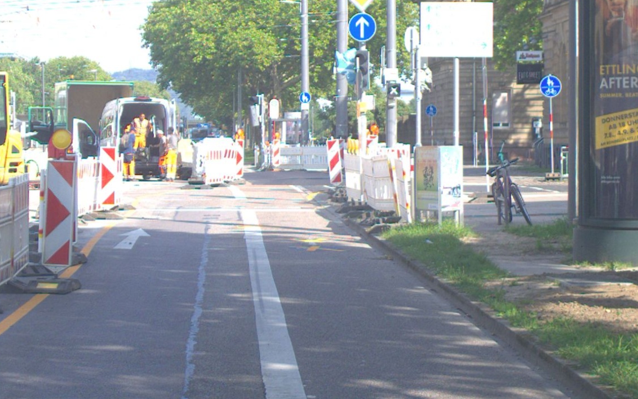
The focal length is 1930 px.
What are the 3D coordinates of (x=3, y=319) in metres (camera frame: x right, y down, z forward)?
(-2.58, 0.98, 15.71)

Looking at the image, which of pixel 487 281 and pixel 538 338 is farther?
pixel 487 281

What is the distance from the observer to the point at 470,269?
66.4 ft

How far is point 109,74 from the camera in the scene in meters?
73.6

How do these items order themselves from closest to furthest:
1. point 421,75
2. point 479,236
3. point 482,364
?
point 482,364 → point 479,236 → point 421,75

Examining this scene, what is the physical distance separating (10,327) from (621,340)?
4734 mm

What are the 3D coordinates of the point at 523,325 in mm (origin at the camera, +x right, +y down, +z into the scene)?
(1607, 987, 15294)

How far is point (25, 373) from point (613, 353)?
3.89 metres

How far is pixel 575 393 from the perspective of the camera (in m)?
12.3

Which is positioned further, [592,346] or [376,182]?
[376,182]

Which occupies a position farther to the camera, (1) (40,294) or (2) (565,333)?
(1) (40,294)

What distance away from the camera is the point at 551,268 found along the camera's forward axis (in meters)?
21.1

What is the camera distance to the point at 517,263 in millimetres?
22254

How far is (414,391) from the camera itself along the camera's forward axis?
479 inches

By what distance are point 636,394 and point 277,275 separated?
1024 centimetres

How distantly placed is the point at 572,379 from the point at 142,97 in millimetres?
51975

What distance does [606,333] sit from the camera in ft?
47.4

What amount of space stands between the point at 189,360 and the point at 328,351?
4.10ft

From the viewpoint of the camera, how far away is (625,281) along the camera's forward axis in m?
18.1

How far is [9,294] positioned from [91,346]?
4.21 meters

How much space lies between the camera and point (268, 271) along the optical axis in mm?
21899

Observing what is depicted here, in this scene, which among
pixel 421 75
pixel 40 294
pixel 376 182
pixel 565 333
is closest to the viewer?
pixel 565 333

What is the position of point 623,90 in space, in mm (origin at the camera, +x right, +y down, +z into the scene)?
(3371, -1201, 21522)
